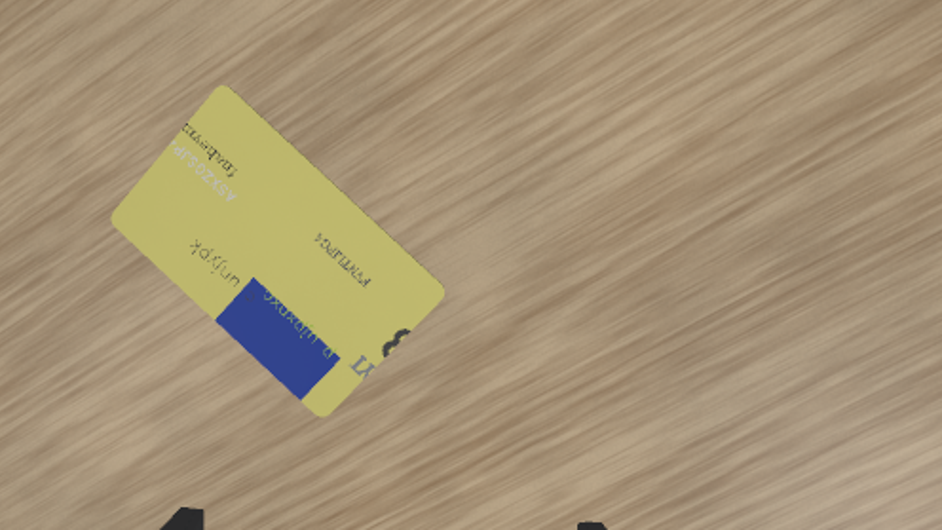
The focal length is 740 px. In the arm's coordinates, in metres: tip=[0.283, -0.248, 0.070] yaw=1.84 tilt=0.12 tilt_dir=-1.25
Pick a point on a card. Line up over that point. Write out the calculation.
Card: pixel (276, 253)
Where the gripper would land: (413, 430)
Error right in the image ≈ -0.040 m
Error up in the image ≈ 0.049 m
Image right, in the arm's axes = (cos(yaw), sin(yaw)) = (cos(1.84), sin(1.84)) = (-0.266, 0.964)
Image up, in the arm's axes = (-sin(yaw), cos(yaw)) = (-0.964, -0.266)
Move = error right × image right + error up × image up = -0.040 × (-0.266, 0.964) + 0.049 × (-0.964, -0.266) = (-0.037, -0.052) m
New position = tip + move = (0.283, -0.248) + (-0.037, -0.052) = (0.246, -0.300) m
Distance to move = √((-0.037)² + (-0.052)²) = 0.064 m
Lined up already (within 0.02 m)? 0.064 ≥ 0.02, so no
